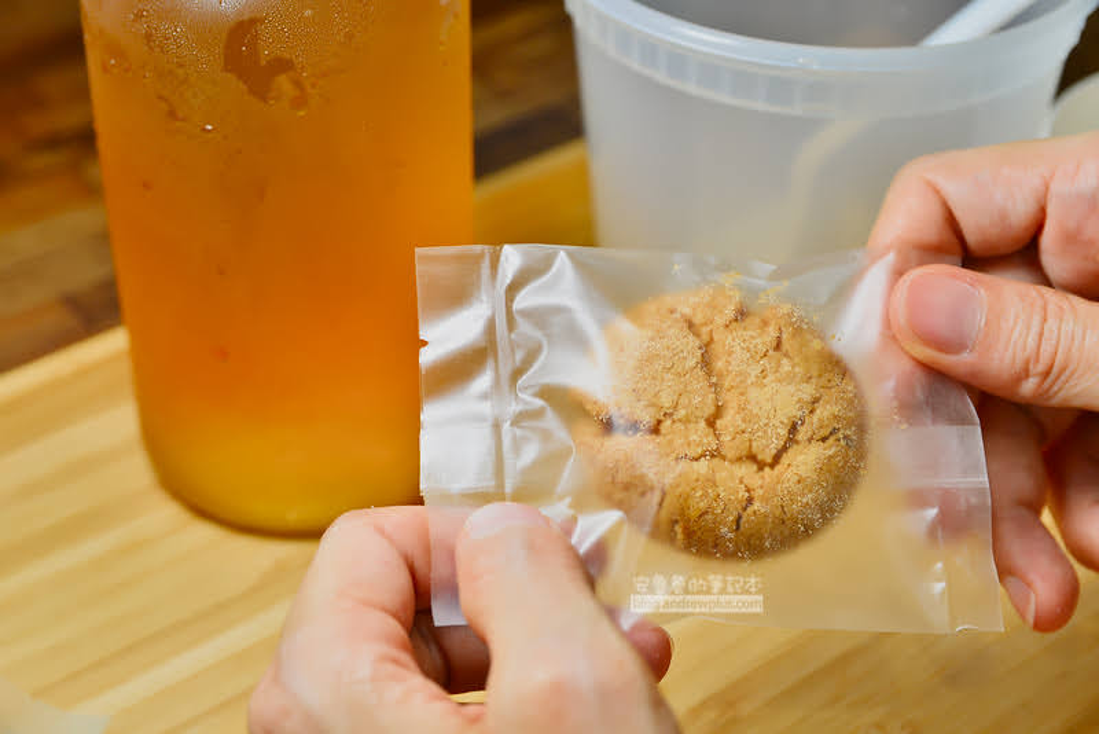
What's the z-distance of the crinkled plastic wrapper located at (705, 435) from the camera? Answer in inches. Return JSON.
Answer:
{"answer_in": 11.3}
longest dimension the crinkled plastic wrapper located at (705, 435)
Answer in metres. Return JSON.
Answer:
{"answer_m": 0.093}
